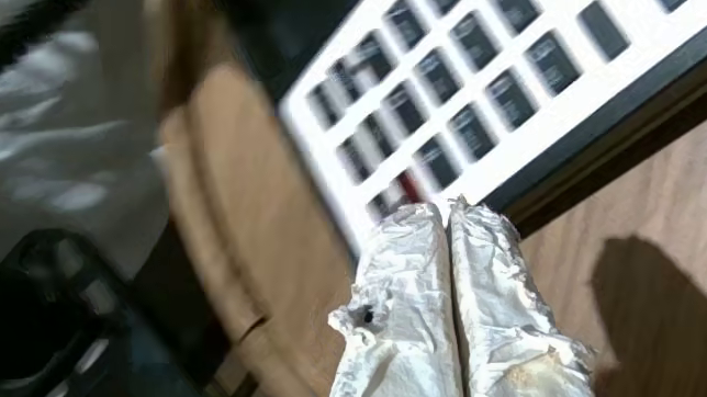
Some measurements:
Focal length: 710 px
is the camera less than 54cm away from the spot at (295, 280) Yes
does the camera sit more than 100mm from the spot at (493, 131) Yes
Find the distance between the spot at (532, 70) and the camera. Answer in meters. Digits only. 0.186
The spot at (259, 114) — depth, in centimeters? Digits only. 29.8
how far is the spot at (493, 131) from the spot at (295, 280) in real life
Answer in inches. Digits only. 4.6
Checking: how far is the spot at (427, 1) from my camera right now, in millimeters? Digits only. 206
